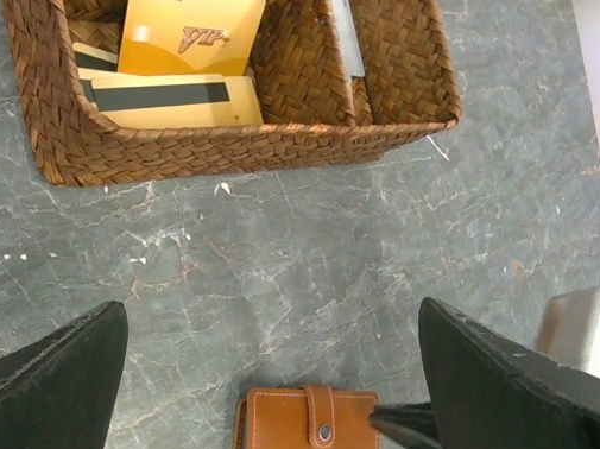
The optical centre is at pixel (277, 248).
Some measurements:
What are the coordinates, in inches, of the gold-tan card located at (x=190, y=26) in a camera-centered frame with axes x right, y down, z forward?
-1.9, -4.9, 11.4

